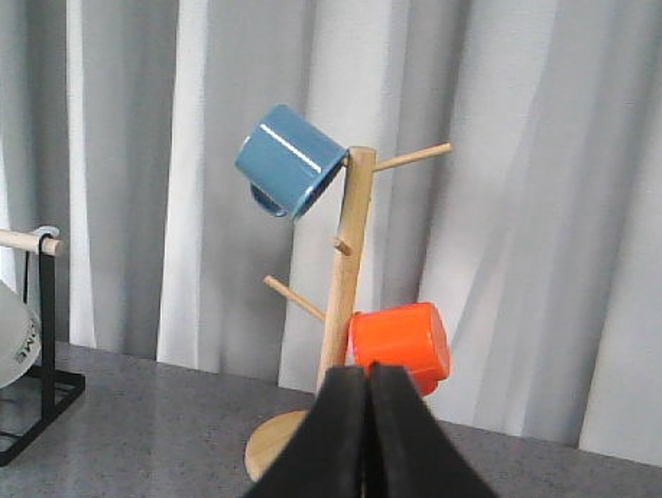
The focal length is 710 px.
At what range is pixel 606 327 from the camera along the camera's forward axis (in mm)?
667

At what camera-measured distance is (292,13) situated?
2.176 feet

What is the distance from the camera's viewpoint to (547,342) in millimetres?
689

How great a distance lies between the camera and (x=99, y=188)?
0.739 metres

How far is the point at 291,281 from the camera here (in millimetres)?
742

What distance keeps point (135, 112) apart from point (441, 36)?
0.314 metres

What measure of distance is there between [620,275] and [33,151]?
598 millimetres

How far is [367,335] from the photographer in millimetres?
581

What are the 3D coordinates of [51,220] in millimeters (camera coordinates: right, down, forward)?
(-300, -30, 784)

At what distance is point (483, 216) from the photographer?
649 mm

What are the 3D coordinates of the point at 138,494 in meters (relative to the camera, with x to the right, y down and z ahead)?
(-0.155, 0.197, 0.586)

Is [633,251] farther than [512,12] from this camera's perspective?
Yes

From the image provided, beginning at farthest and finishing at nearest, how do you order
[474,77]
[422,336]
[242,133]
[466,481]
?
[242,133]
[474,77]
[422,336]
[466,481]

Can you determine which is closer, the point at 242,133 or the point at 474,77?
the point at 474,77

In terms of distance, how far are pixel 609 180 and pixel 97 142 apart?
1.617ft

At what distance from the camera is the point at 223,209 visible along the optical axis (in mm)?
731

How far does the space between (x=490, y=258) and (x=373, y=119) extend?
16.8 cm

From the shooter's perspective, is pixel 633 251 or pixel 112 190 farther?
pixel 112 190

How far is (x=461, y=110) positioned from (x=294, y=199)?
7.46 inches

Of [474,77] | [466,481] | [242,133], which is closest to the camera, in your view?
[466,481]

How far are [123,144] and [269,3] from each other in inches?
8.24

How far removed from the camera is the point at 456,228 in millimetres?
665

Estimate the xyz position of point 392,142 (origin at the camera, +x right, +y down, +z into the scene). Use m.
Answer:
(0.057, -0.098, 0.655)
